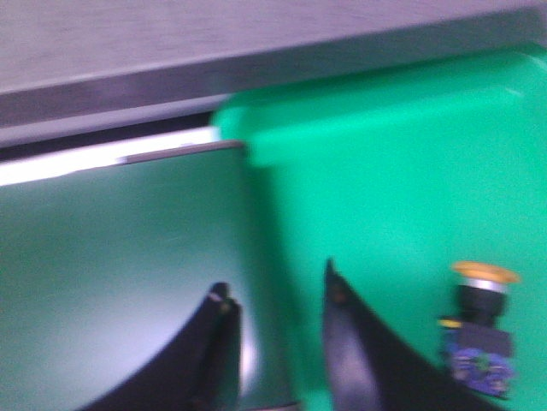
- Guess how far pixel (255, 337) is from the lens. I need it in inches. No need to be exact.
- roughly 9 in
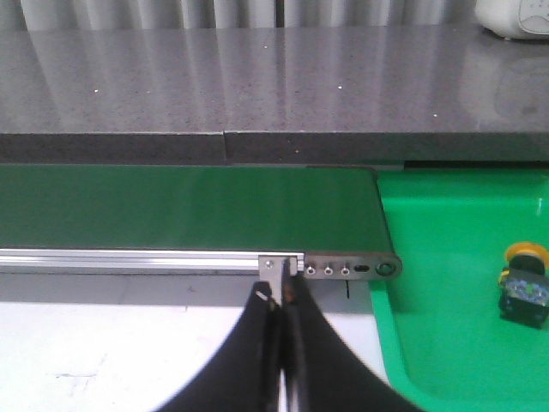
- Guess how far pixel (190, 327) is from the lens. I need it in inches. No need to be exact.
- roughly 15 in
